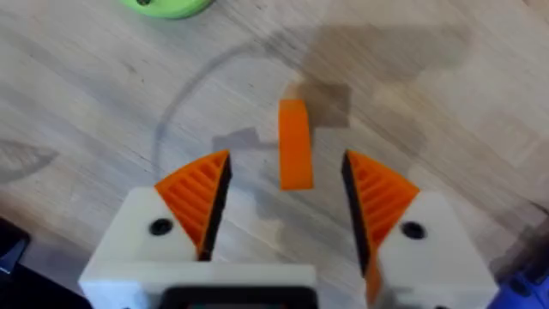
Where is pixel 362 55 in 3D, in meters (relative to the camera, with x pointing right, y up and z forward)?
(0.066, 0.075, 0.247)

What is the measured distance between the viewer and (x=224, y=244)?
302 millimetres

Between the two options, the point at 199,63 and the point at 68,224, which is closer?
the point at 199,63

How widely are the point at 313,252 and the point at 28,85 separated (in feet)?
0.941

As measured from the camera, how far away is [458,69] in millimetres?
250

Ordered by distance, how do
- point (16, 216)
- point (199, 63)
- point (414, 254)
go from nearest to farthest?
point (414, 254) → point (199, 63) → point (16, 216)

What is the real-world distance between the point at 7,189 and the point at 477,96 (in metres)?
0.418

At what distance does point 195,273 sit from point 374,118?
0.646 ft

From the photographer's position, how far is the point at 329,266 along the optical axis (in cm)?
30.9

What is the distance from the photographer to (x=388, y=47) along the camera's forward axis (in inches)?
9.65

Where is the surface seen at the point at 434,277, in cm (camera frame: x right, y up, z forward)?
(6.0, -4.9, 12.1)

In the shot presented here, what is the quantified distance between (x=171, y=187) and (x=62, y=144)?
16.7 cm

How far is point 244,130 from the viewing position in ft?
0.874

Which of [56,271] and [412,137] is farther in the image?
[56,271]

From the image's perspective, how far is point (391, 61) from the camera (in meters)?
0.248

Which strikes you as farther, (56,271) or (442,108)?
(56,271)

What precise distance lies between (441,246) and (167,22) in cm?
23.4

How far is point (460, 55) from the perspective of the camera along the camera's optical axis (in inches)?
9.70

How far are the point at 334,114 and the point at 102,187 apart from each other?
0.710ft

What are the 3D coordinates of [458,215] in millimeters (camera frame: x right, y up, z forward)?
(167, -60, 290)

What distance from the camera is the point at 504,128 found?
0.265 m

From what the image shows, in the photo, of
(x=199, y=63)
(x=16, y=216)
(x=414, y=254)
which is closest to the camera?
(x=414, y=254)

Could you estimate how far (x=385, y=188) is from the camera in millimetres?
171
